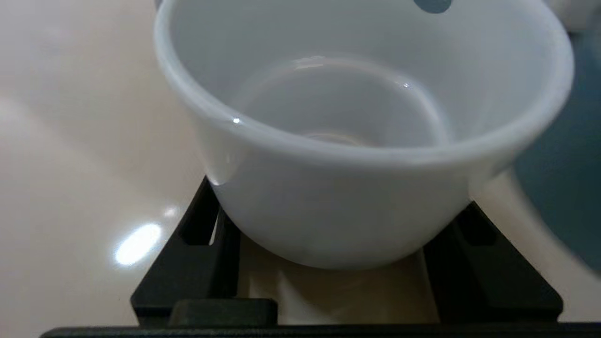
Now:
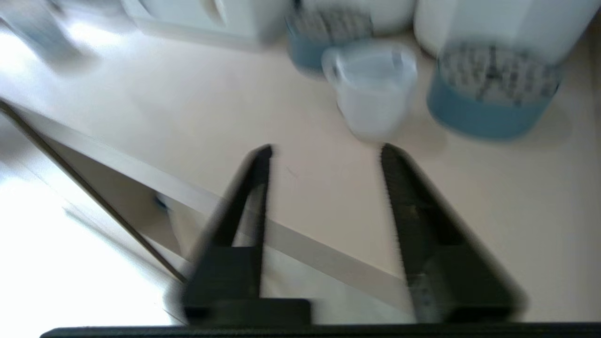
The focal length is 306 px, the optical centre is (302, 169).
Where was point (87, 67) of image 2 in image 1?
out of view
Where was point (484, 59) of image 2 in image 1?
out of view
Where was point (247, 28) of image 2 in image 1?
out of view
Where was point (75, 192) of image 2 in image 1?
out of view
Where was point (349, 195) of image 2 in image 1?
out of view
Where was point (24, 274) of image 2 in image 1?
out of view
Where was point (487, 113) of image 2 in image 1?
out of view
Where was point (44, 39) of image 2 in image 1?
out of view
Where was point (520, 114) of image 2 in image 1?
out of view
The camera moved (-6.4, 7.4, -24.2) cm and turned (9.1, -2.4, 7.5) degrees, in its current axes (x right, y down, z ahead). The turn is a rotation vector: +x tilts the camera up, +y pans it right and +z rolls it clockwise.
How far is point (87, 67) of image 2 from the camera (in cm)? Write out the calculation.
In image 1: out of view, so can't triangulate
Depth by eye ≈ 52.5 cm
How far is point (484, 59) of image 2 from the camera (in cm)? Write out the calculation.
In image 1: out of view, so can't triangulate
Depth by eye ≈ 34.6 cm
